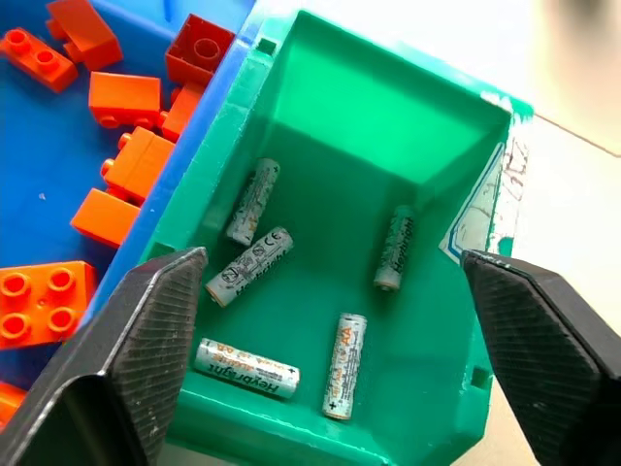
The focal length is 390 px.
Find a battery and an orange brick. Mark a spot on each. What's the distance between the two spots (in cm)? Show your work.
Battery: pixel (227, 363), depth ≈ 16.3 cm
Orange brick: pixel (46, 296), depth ≈ 14.5 cm
Difference across the image ≈ 7.3 cm
Depth difference = 16.3 - 14.5 = 1.8 cm
Straight-line distance = √(difference across the image² + depth difference²) = √(7.3² + 1.8²) = 7.5 cm
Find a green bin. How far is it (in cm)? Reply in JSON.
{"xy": [372, 126], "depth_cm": 20.2}
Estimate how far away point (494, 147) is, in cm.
16.9
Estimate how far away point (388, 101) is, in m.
0.184
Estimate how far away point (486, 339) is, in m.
0.090
